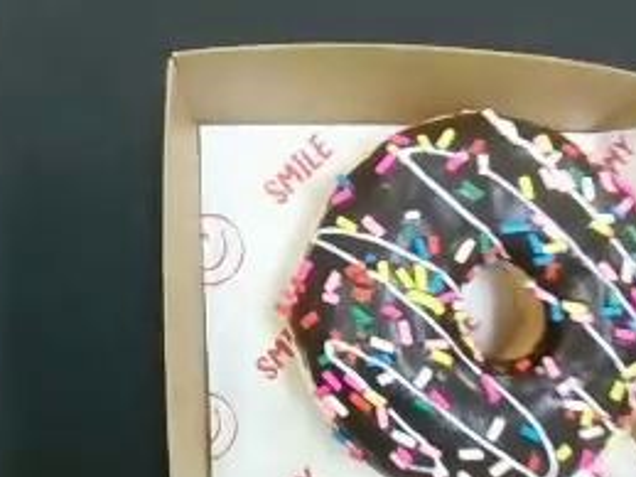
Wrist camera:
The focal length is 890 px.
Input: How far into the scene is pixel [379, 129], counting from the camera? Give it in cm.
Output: 22.4
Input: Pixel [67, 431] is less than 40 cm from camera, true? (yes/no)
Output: yes
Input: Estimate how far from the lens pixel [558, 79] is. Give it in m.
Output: 0.215
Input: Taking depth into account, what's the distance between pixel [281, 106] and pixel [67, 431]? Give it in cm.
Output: 9.9
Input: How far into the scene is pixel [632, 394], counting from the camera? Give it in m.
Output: 0.206
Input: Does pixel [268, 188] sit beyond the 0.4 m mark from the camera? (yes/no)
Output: no
